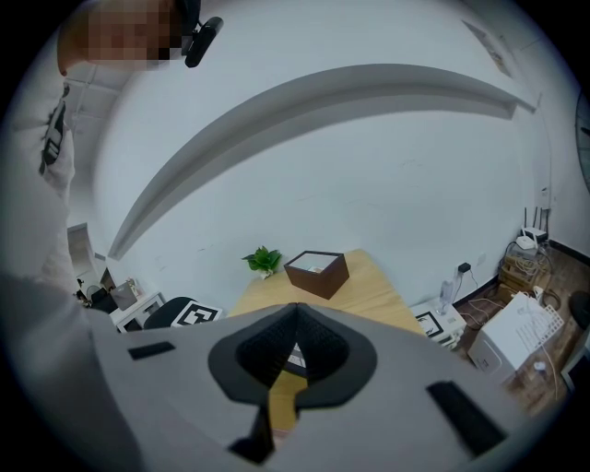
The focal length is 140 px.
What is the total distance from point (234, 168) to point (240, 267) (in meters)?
0.568

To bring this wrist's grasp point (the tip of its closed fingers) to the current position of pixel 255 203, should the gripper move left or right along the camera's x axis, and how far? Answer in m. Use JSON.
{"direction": "left", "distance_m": 0.197}

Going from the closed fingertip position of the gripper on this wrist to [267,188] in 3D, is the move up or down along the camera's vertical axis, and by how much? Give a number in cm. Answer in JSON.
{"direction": "up", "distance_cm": 28.6}

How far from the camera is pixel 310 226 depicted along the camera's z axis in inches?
26.28

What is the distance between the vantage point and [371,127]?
49.7cm

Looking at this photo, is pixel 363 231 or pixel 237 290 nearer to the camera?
pixel 363 231

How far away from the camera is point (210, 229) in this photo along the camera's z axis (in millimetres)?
767

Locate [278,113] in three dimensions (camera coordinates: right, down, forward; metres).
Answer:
(-0.082, -0.591, 0.542)

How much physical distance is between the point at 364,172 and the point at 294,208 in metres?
0.366

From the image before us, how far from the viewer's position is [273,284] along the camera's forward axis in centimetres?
64.1

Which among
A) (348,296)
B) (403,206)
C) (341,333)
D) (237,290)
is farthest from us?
(237,290)

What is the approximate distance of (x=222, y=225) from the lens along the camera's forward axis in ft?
2.448

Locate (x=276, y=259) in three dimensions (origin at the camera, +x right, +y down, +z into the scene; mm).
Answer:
(-101, 119, 700)

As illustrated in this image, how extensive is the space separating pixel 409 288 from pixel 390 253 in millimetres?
294

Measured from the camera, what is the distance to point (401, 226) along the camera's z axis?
59.0 cm

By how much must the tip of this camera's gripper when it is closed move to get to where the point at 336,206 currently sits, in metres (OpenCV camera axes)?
(0.193, -0.193, 0.516)

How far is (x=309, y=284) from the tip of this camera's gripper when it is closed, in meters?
0.381

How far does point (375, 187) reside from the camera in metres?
0.569

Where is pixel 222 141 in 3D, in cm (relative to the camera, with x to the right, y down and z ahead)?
(-39.3, -50.9, 61.2)

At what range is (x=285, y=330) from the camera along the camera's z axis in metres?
0.086

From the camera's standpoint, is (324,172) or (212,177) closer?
(324,172)

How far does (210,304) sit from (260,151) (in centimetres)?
115.8

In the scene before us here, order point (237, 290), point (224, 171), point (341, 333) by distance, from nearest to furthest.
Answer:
1. point (341, 333)
2. point (224, 171)
3. point (237, 290)

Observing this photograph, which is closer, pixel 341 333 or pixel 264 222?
pixel 341 333

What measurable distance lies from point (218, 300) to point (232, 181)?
2.835 ft

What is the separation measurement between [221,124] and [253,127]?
0.160 meters

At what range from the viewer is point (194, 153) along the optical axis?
1.950 ft
